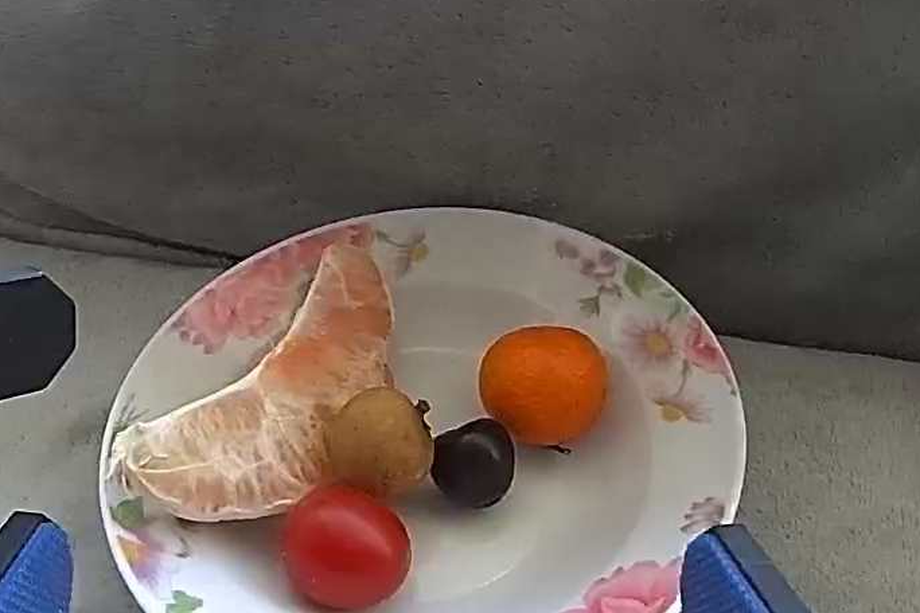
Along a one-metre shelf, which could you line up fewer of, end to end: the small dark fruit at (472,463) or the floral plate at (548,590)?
the floral plate
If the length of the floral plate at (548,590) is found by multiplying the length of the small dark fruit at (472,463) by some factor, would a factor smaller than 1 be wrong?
yes
